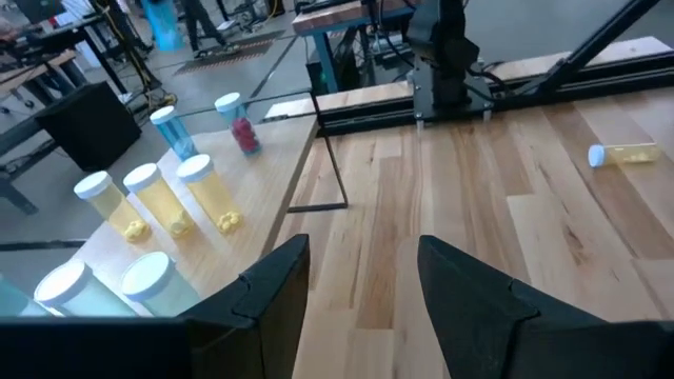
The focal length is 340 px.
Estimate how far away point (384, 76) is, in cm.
245.5
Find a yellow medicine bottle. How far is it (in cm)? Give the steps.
Location: (97, 190)
Edge pixels: (86, 178), (146, 238)
Apparent size = √((146 − 86)² + (238 − 178)²) = 85 px
Physical size ≈ 6.8 cm
Depth = focal length × physical size ÷ apparent size = 340 × 6.8 ÷ 85 = 27.2 cm
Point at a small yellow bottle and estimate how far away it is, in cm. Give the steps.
Location: (143, 180)
Edge pixels: (134, 169), (190, 229)
Apparent size = √((190 − 134)² + (229 − 169)²) = 82 px
Physical size ≈ 6.4 cm
Depth = focal length × physical size ÷ apparent size = 340 × 6.4 ÷ 82 = 26.5 cm
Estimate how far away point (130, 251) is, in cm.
28.9
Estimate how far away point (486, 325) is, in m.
0.069
